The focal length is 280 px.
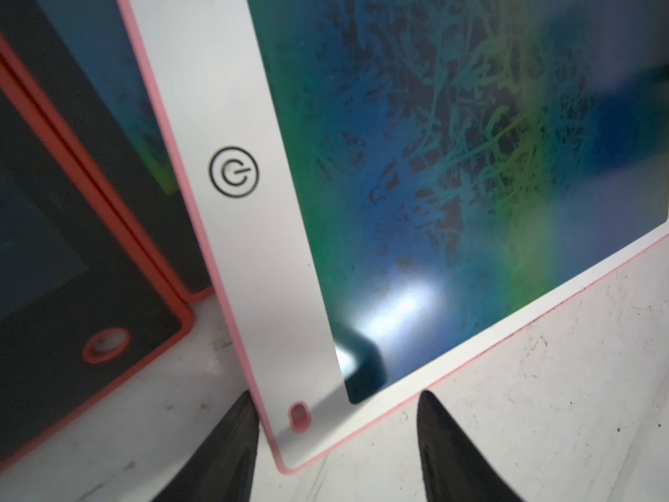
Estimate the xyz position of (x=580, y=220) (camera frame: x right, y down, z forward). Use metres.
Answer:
(0.128, -0.015, 0.141)

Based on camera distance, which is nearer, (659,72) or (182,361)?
(182,361)

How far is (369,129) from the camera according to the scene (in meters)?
0.086

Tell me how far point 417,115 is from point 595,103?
0.354ft

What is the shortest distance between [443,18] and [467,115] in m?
0.030

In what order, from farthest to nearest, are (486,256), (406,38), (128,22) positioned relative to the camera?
(486,256) → (406,38) → (128,22)

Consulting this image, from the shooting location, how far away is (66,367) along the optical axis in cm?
7.4

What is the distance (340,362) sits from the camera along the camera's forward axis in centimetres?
9.6

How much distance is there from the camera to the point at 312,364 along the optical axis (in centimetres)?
9.2

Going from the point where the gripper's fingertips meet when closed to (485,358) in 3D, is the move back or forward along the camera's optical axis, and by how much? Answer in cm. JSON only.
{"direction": "forward", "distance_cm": 3.8}

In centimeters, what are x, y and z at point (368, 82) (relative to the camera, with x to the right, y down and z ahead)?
(1.0, -4.7, 8.3)

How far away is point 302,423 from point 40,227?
0.087m

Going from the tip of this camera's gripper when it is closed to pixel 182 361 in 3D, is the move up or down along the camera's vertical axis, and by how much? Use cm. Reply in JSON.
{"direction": "up", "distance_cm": 1.8}

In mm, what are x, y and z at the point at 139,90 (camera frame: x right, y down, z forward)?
(-49, -37, 71)

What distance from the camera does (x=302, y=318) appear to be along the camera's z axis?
0.088 meters

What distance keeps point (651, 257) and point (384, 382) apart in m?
0.212

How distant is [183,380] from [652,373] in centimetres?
30.7

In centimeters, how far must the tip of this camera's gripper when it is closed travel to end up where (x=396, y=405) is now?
2.6

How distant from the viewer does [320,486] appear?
0.110 meters

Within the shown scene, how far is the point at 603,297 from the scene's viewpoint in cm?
16.5

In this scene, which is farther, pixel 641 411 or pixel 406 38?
pixel 641 411

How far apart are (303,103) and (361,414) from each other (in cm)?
9.9

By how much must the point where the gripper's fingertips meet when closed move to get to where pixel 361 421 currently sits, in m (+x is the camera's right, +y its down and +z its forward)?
(0.007, 0.010, 0.009)

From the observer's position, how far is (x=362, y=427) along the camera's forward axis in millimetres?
107

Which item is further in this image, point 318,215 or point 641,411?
point 641,411

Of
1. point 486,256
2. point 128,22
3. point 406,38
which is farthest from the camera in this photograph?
point 486,256

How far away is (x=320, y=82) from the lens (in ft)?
0.255
